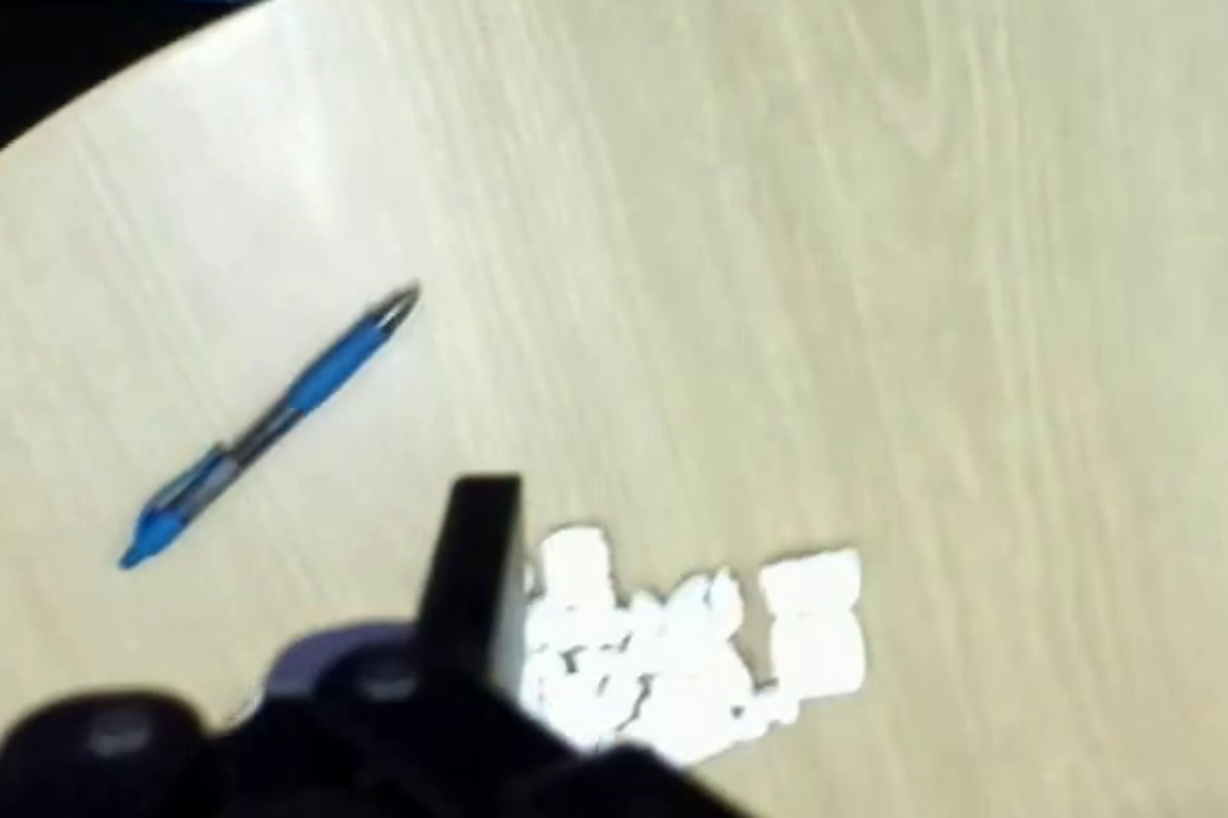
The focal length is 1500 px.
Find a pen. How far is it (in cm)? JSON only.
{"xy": [271, 427], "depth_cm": 53.2}
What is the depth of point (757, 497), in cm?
55.7
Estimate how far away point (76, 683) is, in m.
0.56
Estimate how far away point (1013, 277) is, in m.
0.54
